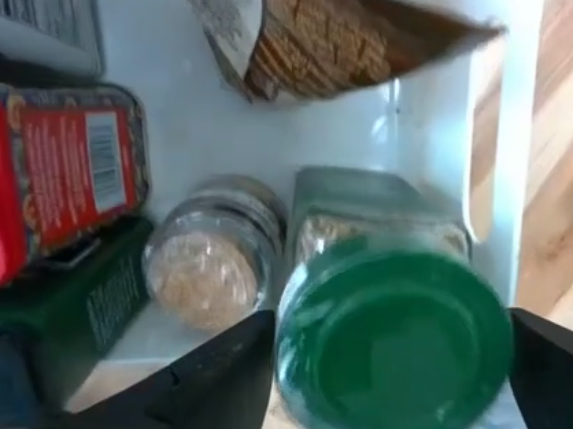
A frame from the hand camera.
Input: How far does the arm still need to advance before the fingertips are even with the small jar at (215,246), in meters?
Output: 0.020 meters
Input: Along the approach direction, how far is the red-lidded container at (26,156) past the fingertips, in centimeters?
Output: 0.7 centimeters
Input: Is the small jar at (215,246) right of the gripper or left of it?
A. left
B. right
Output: A. left
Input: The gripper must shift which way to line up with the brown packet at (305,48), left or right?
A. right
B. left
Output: B. left
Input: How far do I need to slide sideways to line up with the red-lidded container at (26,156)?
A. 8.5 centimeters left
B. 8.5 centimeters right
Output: A. 8.5 centimeters left
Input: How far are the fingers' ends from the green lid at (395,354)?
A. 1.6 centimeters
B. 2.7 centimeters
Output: B. 2.7 centimeters
